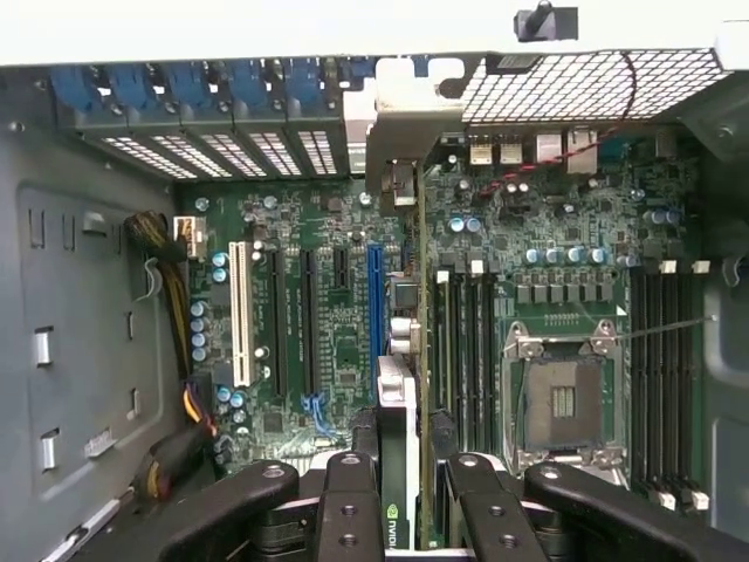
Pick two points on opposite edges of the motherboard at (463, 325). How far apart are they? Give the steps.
Real size: about 31.3 cm
Edges: (192, 341), (699, 312)
Size in the image = sqrt((699 - 192)^2 + (341 - 312)^2) = 508 px
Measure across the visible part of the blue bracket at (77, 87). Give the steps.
Real size: about 1.4 cm
Edges: (57, 94), (93, 82)
Size in the image = sqrt((93 - 57)^2 + (94 - 82)^2) = 38 px
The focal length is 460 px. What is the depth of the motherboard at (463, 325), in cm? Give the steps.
Distance from the camera = focal length * real size / size in the image = 460 * 31.3 / 508 = 28.3 cm
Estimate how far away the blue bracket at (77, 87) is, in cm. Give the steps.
Distance from the camera = focal length * real size / size in the image = 460 * 1.4 / 38 = 16.9 cm
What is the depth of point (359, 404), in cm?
28.5
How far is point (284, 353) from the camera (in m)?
0.282
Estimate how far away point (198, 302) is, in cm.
27.9
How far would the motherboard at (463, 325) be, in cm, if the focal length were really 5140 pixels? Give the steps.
Distance from the camera = focal length * real size / size in the image = 5140 * 31.3 / 508 = 316.7 cm
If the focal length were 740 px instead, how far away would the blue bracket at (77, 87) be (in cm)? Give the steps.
Distance from the camera = focal length * real size / size in the image = 740 * 1.4 / 38 = 27.3 cm
